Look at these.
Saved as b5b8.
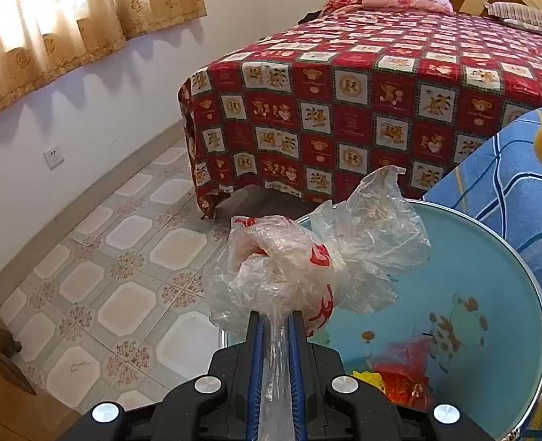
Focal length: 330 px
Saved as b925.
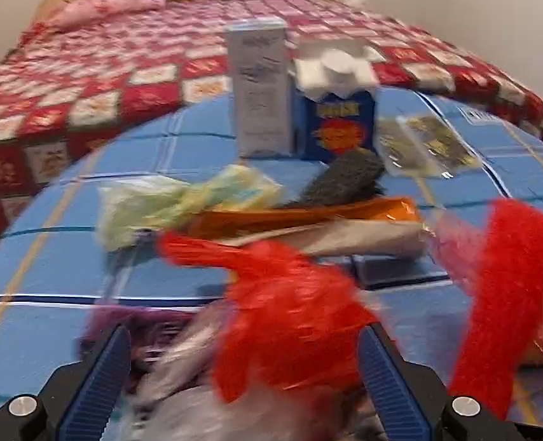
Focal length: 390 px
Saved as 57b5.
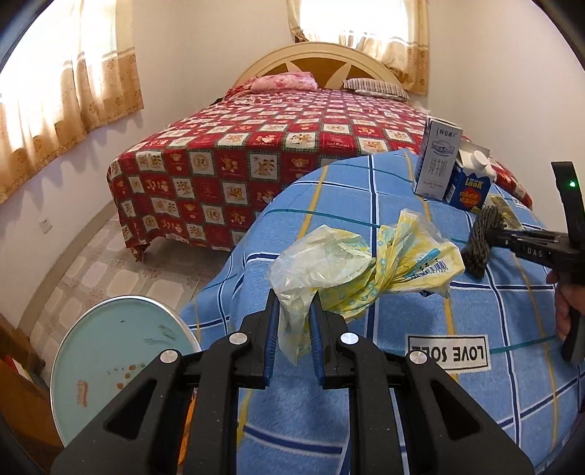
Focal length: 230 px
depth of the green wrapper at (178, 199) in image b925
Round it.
28 centimetres

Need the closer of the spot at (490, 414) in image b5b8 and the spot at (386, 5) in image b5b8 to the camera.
the spot at (490, 414) in image b5b8

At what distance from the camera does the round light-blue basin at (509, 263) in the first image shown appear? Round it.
20 centimetres

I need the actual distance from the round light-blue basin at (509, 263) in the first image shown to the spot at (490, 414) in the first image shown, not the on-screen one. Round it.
11 centimetres

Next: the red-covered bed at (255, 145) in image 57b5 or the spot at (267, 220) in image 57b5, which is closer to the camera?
the spot at (267, 220) in image 57b5

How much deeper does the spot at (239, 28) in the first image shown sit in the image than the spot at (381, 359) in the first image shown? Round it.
186 centimetres

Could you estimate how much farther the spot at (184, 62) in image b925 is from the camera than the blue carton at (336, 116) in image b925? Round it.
35 centimetres

